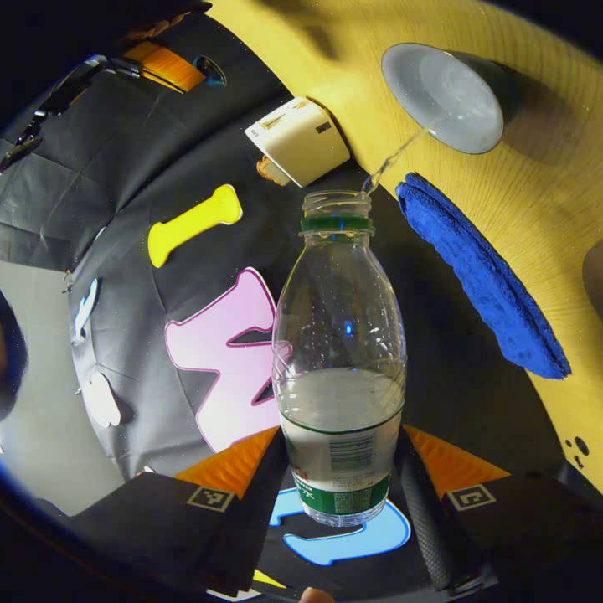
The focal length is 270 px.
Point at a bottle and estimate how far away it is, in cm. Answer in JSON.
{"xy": [338, 371], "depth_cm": 9.6}
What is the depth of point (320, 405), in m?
0.096
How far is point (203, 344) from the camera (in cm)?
47.2
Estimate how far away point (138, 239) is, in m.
0.584
